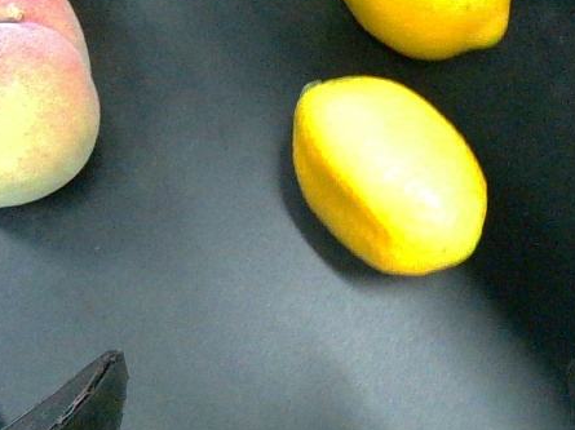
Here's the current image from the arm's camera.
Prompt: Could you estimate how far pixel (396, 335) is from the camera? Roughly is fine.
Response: 0.20 m.

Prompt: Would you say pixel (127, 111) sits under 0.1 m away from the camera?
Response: No.

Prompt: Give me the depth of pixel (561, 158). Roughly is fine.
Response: 0.23 m.

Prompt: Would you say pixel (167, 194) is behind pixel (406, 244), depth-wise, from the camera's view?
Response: Yes.

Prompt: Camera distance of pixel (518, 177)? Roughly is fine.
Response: 0.22 m.

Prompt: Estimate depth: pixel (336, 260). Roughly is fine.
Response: 0.21 m.

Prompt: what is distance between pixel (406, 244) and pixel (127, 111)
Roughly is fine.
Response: 0.13 m.

